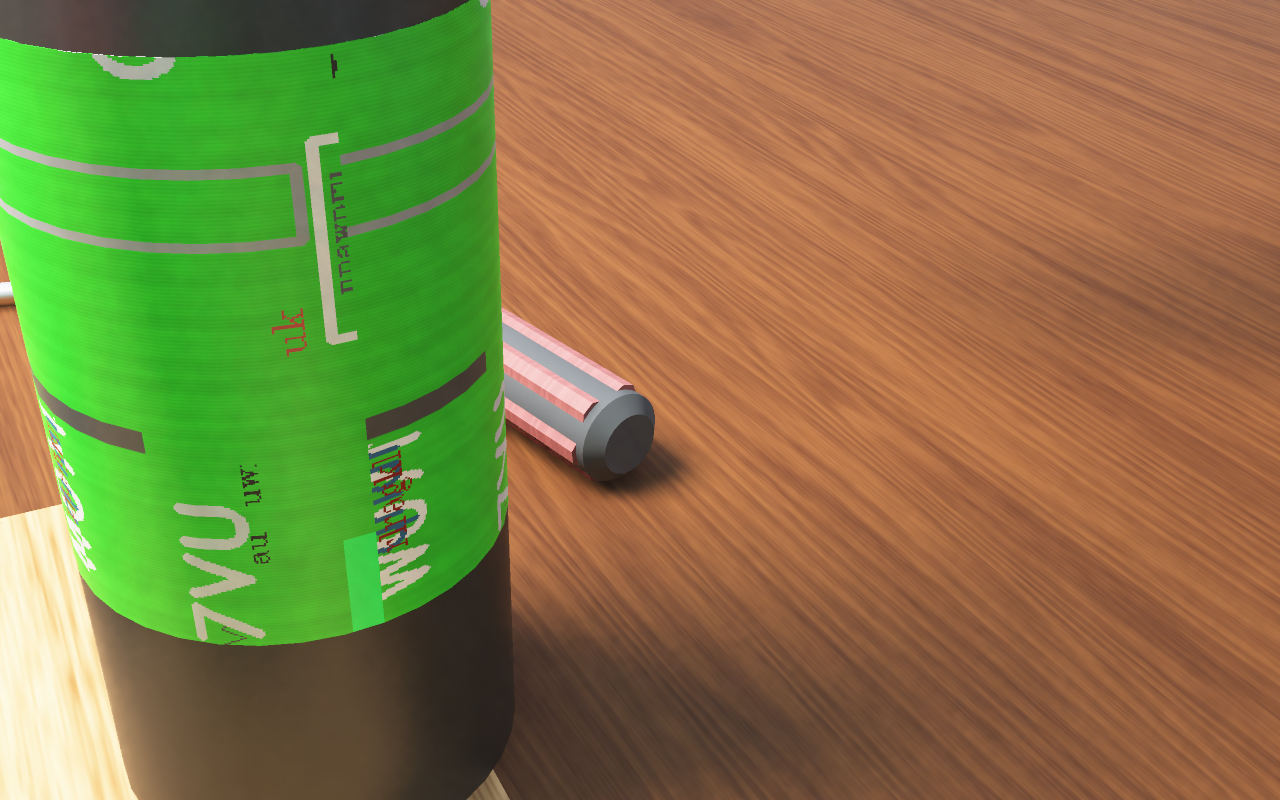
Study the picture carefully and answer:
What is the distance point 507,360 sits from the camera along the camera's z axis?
28.7cm

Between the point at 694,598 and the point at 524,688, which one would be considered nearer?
the point at 524,688

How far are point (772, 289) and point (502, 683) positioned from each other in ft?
0.546

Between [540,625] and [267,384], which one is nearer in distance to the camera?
[267,384]

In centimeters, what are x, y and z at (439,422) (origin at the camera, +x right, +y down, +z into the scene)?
(-2.5, 0.3, 17.6)

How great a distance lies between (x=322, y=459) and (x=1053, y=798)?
12.1 cm

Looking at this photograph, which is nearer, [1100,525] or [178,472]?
[178,472]

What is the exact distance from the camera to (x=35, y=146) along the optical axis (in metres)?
0.149

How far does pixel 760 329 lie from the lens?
1.106ft

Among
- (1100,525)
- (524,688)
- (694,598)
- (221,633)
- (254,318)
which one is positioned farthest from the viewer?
(1100,525)

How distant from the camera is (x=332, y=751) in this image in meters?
0.190

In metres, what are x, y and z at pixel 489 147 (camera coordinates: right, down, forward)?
(-0.018, -0.030, 0.172)

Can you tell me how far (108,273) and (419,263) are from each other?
0.109ft

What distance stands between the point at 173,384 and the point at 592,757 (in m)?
0.093

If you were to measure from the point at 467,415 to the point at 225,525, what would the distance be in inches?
1.26

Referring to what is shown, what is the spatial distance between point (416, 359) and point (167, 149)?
38 millimetres

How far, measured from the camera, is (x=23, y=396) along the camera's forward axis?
12.03 inches

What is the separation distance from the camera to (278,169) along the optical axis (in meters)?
0.148

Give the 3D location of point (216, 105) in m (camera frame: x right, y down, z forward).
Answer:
(-0.042, -0.029, 0.143)

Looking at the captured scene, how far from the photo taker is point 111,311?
6.15 inches

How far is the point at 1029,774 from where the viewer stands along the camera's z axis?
0.715ft

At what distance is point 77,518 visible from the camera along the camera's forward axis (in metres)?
0.181

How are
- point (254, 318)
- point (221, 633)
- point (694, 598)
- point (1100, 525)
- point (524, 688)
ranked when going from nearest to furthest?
1. point (254, 318)
2. point (221, 633)
3. point (524, 688)
4. point (694, 598)
5. point (1100, 525)
